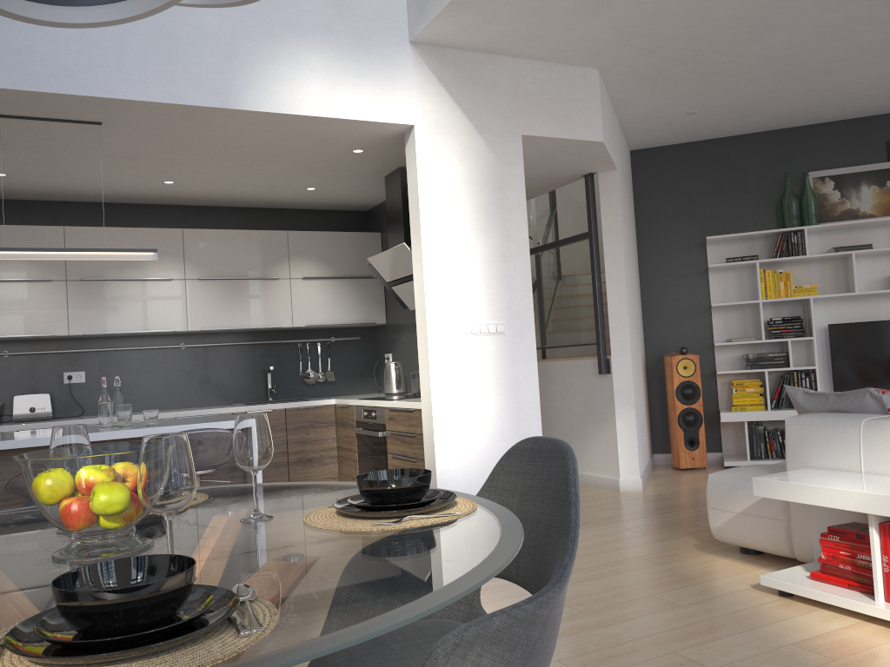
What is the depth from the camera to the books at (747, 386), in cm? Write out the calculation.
Edge pixels: (731, 387), (762, 385)
Real size parallel to the image plane ≈ 27.5 cm
Apparent size = √((762 − 731)² + (387 − 385)²) = 31 px
Focal length ≈ 770 px
Distance = focal length × real size ÷ apparent size = 770 × 27.5 ÷ 31 = 683.1 cm
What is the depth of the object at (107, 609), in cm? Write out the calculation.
Edge pixels: (5, 647), (236, 594)
Real size parallel to the image plane ≈ 28.2 cm
Apparent size = √((236 − 5)² + (647 − 594)²) = 237 px
Distance = focal length × real size ÷ apparent size = 770 × 28.2 ÷ 237 = 91.6 cm
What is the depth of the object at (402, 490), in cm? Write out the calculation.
Edge pixels: (336, 507), (452, 492)
Real size parallel to the image plane ≈ 24.4 cm
Apparent size = √((452 − 336)² + (507 − 492)²) = 117 px
Distance = focal length × real size ÷ apparent size = 770 × 24.4 ÷ 117 = 160.6 cm
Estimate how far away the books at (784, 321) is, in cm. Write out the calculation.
Edge pixels: (766, 322), (802, 320)
Real size parallel to the image plane ≈ 31.7 cm
Apparent size = √((802 − 766)² + (322 − 320)²) = 36 px
Distance = focal length × real size ÷ apparent size = 770 × 31.7 ÷ 36 = 678.0 cm
